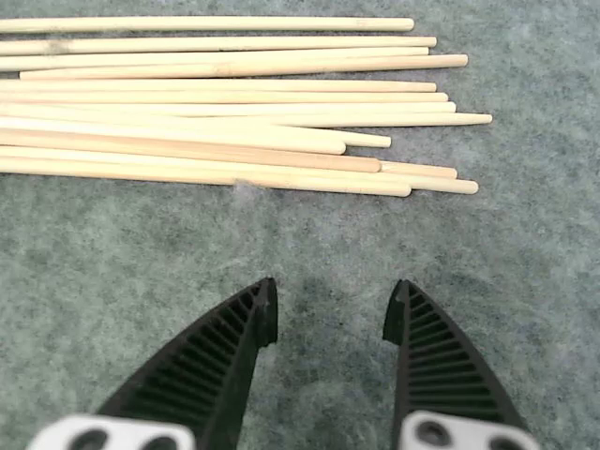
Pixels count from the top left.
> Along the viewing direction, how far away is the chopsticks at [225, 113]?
0.175 m.
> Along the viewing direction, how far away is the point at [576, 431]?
0.148 m.
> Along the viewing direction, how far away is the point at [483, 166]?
0.182 m.
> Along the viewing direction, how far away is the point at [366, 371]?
0.148 m.
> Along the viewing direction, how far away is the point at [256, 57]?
0.186 m.
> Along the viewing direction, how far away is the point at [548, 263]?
0.170 m.
